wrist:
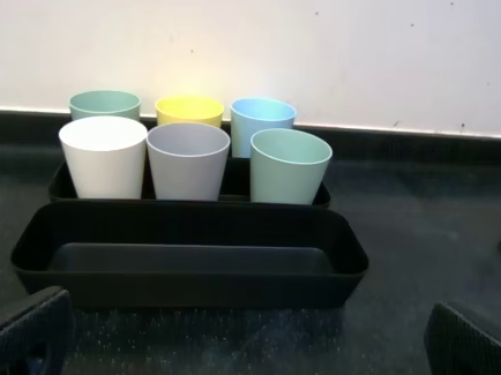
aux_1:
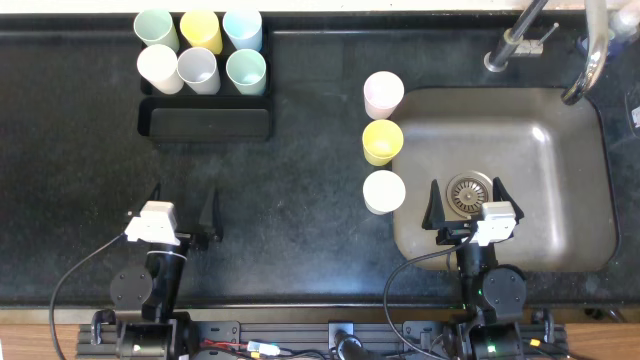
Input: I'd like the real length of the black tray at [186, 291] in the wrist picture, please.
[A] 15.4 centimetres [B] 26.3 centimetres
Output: B
